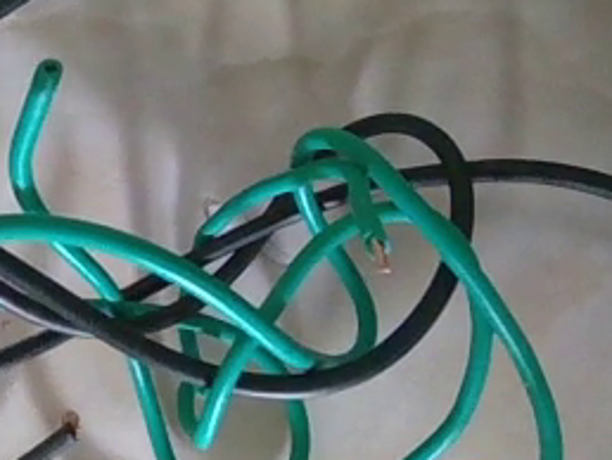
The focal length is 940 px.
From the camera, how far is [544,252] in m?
0.147

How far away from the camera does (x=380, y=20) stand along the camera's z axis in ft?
0.498

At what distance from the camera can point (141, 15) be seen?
158mm

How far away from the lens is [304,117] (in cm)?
15.4

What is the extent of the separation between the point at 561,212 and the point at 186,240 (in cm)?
5.9

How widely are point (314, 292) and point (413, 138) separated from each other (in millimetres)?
29

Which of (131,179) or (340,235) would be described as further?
(131,179)

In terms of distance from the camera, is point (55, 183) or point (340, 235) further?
point (55, 183)

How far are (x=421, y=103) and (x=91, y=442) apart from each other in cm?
7.8

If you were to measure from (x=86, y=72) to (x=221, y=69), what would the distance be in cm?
2.4

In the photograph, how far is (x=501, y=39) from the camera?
14.9 centimetres

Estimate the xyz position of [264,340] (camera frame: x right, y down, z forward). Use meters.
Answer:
(-0.006, 0.014, 0.120)

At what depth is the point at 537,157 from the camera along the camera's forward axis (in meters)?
0.148

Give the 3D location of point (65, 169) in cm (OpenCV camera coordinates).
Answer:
(-4.2, -1.1, 16.0)

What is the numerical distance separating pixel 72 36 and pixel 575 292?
0.093m

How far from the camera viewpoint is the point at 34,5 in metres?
0.161

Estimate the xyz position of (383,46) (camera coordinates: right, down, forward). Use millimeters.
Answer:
(12, -30, 152)

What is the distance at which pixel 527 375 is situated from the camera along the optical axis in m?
0.132

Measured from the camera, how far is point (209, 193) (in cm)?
15.5

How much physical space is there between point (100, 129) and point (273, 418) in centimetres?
5.7
